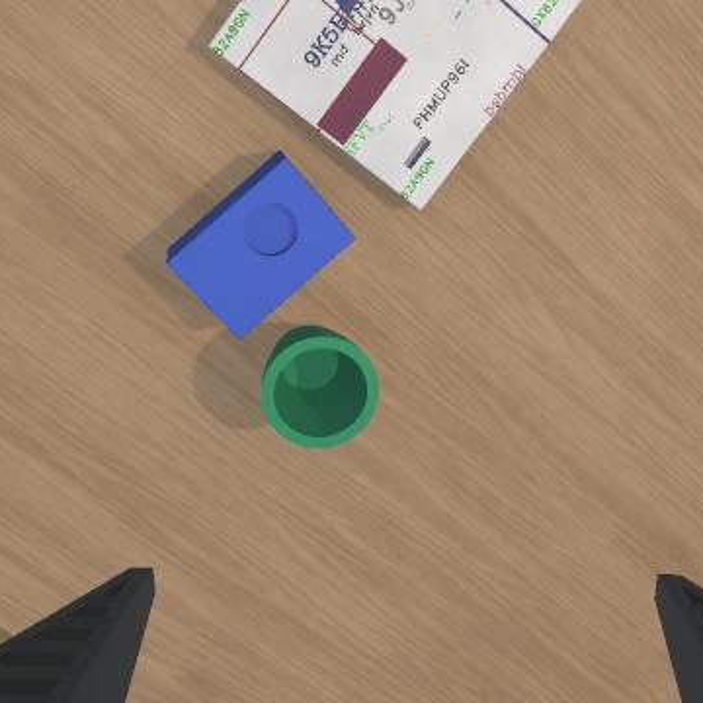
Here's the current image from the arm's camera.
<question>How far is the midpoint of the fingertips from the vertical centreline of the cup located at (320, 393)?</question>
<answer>5.1 centimeters</answer>
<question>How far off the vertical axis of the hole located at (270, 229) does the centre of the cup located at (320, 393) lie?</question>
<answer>6.5 centimeters</answer>
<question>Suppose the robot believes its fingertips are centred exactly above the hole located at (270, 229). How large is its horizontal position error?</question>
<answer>1.3 centimeters</answer>
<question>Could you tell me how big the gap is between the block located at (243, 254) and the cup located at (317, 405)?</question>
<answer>1.2 centimeters</answer>
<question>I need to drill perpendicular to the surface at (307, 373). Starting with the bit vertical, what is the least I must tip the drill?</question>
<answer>0°</answer>
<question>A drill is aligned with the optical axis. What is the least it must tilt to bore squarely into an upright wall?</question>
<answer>70°</answer>
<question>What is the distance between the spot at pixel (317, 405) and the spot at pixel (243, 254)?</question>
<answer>7.5 centimeters</answer>
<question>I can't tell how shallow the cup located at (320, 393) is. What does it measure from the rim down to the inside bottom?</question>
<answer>3.8 centimeters</answer>
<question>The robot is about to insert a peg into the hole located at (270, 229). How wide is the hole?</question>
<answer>2.1 centimeters</answer>
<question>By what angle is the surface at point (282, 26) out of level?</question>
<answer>0°</answer>
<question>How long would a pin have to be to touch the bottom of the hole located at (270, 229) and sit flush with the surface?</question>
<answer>0.4 centimeters</answer>
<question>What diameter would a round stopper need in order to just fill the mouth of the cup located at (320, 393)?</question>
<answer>3.7 centimeters</answer>
